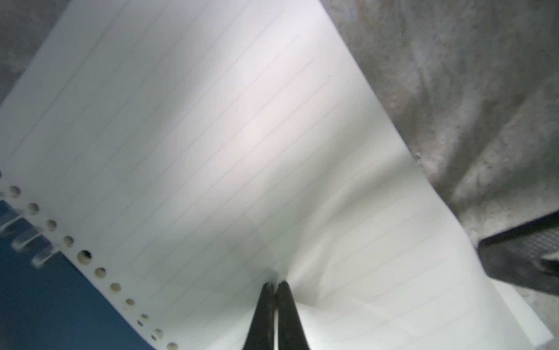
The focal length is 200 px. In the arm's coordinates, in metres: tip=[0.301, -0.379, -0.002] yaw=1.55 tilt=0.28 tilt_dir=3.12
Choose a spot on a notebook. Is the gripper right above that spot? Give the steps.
Notebook: at (208, 164)
Spot straight below the gripper: (276, 288)
Offset right in the image ~ -0.026 m
Offset up in the image ~ 0.057 m
Image right, in the arm's axes = (cos(yaw), sin(yaw)) = (cos(1.55), sin(1.55)) = (0.021, 1.000)
Image up, in the arm's axes = (-sin(yaw), cos(yaw)) = (-1.000, 0.021)
Move = offset right * image right + offset up * image up = -0.026 * (0.021, 1.000) + 0.057 * (-1.000, 0.021) = (-0.058, -0.025) m
New position = tip + move = (0.301, -0.379) + (-0.058, -0.025) = (0.243, -0.404) m
Distance to move = sqrt((-0.058)**2 + (-0.025)**2) = 0.063 m
Lined up (within 0.02 m)? 0.063 >= 0.02, so no
